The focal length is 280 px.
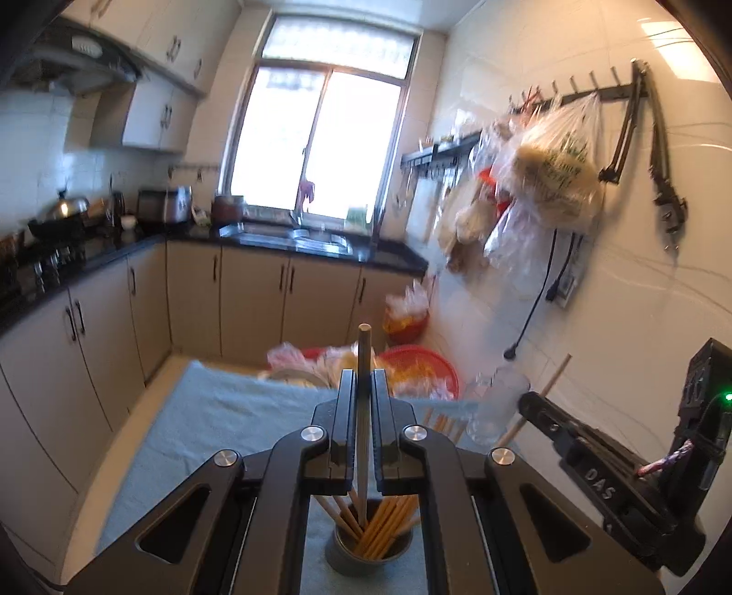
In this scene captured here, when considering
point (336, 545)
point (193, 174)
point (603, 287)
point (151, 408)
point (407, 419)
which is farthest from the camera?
point (193, 174)

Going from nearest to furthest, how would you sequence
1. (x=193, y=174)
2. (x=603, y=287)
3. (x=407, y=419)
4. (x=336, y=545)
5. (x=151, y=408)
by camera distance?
(x=407, y=419), (x=336, y=545), (x=603, y=287), (x=151, y=408), (x=193, y=174)

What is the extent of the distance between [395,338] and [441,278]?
362 millimetres

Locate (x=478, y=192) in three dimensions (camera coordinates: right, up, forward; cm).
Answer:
(39.4, 38.9, 85.9)

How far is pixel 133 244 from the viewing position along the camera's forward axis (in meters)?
0.942

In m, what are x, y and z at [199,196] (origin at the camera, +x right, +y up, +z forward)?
(-1.138, 0.751, 1.598)

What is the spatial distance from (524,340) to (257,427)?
0.679 metres

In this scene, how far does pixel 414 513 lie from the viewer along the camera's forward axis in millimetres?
229

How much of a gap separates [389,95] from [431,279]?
1.391m

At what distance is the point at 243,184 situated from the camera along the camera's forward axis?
172.7cm

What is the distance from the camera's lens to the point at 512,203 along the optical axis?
2.030 ft

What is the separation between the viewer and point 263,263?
133.7cm

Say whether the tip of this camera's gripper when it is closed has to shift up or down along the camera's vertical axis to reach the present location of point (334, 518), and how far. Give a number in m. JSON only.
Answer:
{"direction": "down", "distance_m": 0.162}

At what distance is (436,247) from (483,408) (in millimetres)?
1006

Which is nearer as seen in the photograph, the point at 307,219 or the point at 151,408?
the point at 151,408

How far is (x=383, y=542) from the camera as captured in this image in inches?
8.41

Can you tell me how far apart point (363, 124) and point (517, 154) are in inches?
61.45

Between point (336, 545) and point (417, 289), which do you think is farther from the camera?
point (417, 289)

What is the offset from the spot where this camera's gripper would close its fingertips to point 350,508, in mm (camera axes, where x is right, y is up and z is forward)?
(-14, -177, 107)

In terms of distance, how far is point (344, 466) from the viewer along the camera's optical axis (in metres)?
0.070

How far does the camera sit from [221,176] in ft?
5.226

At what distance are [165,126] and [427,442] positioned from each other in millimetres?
1929

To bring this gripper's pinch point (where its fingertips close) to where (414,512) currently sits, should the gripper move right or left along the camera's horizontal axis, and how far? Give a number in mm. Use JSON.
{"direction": "right", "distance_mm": 51}

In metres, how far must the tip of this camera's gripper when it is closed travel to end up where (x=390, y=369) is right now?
0.842

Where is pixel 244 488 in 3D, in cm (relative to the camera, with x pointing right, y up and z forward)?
(-3.3, -5.0, 6.0)

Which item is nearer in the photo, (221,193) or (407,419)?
(407,419)

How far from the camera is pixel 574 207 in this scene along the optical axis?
0.425 m
